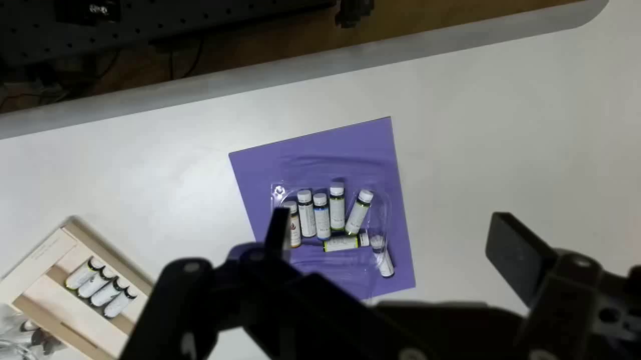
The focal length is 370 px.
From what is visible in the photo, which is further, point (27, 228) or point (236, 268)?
point (27, 228)

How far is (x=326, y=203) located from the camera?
59.8cm

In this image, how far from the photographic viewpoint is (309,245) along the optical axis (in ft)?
2.086

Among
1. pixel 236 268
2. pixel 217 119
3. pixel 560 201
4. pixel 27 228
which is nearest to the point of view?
pixel 236 268

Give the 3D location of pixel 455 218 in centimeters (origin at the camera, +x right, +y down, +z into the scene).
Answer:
(23.2, 6.4, 64.1)

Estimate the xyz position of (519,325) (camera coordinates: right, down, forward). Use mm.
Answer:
(47, 34, 87)

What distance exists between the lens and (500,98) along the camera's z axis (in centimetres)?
57.4

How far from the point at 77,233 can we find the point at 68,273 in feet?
0.250

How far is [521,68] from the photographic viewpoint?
1.840ft

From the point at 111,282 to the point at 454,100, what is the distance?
0.628 metres

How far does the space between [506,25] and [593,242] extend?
432 mm

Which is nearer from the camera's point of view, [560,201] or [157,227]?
[157,227]

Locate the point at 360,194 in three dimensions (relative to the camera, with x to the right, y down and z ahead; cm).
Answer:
(6.1, 2.0, 59.2)

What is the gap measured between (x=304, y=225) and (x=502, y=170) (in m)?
0.344

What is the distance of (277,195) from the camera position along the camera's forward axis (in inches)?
23.59

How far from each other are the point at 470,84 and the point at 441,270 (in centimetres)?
33.2

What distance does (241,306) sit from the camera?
11.4 cm

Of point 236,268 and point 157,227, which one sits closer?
point 236,268

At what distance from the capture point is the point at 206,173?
578 mm

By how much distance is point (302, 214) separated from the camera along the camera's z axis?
595 millimetres

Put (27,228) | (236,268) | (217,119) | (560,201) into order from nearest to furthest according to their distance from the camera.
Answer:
(236,268) → (217,119) → (27,228) → (560,201)

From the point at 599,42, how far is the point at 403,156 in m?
0.336

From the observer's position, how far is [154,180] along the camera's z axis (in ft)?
1.890
